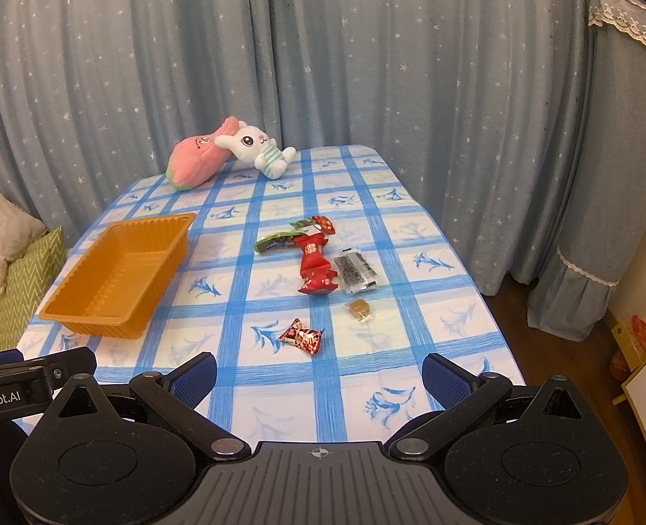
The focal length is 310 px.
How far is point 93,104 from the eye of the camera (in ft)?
2.54

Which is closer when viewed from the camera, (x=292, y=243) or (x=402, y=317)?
(x=402, y=317)

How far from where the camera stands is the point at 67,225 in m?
1.05

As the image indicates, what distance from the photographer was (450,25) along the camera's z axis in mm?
774

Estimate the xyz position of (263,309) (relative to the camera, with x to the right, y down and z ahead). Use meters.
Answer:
(-0.082, 0.064, 0.425)

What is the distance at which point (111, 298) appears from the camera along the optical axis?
463 mm

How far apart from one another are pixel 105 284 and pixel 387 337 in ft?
1.66

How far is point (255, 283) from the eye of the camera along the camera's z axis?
46.9cm

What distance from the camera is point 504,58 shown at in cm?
81.2

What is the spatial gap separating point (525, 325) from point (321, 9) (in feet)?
5.00

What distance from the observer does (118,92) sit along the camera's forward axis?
77.4 centimetres

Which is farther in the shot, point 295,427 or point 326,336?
point 326,336

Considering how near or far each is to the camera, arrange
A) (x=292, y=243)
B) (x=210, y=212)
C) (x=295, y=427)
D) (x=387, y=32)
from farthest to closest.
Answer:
(x=387, y=32), (x=210, y=212), (x=292, y=243), (x=295, y=427)

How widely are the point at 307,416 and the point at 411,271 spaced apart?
26.5cm

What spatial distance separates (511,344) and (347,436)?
1.24 m

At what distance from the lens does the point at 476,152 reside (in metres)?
1.08

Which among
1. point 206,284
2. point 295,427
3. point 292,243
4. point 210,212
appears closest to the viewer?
point 295,427

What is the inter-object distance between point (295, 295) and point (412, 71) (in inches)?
33.03

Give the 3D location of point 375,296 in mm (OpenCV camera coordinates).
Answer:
(72, 46, 427)

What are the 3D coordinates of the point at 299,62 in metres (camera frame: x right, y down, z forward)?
(-0.067, -0.601, 0.806)

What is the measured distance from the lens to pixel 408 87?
2.909 ft

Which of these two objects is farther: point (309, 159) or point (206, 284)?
point (309, 159)

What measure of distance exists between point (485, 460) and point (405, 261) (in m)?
0.45
